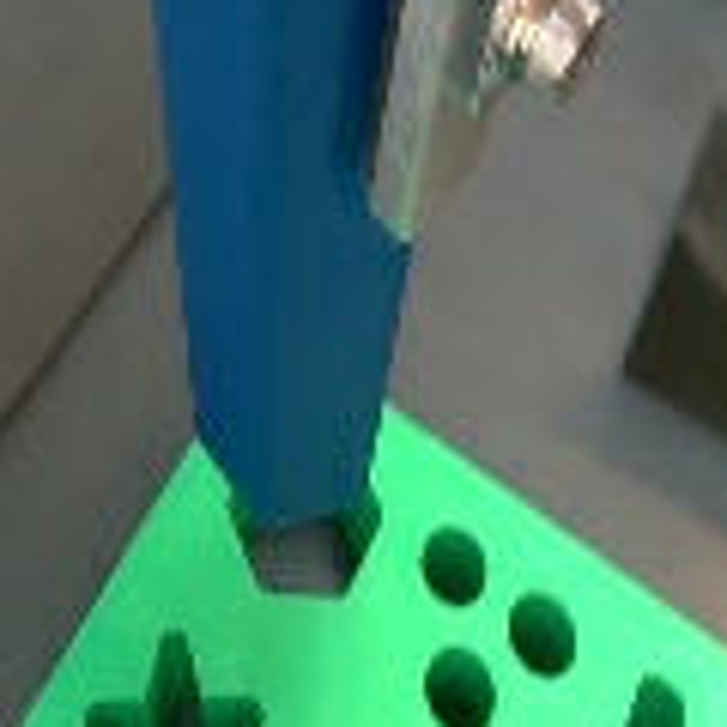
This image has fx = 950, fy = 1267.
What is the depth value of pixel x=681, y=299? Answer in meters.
It's 0.390 meters away.
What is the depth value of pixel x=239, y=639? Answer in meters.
It's 0.314 meters away.
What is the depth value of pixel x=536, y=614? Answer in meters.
It's 0.341 meters away.
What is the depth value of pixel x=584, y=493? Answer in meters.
It's 0.407 meters away.
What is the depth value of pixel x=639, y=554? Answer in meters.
It's 0.398 meters away.
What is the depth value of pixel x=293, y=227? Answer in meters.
It's 0.159 meters away.
